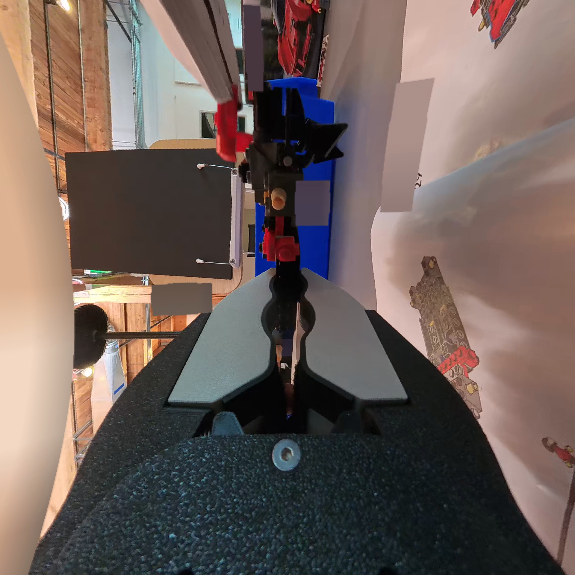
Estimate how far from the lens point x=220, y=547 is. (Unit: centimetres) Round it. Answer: From the lens, point x=220, y=547 is about 4 cm away.
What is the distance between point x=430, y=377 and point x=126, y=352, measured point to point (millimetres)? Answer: Point x=430, y=377 and point x=126, y=352 sit about 5450 mm from each other.
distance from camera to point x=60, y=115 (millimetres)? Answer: The distance between the lens and point x=60, y=115 is 3108 mm.
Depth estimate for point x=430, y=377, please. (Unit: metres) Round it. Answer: Along the camera's viewing axis, point x=430, y=377 is 0.07 m out.
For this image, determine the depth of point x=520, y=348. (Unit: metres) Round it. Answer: Point x=520, y=348 is at a depth of 0.08 m.
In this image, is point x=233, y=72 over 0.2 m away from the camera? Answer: no
